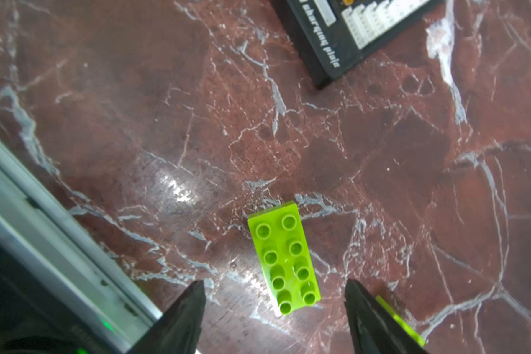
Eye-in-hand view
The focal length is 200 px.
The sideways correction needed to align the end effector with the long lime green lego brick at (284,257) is 0.3 inches to the right.
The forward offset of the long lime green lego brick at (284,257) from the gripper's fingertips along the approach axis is 1.0 inches.
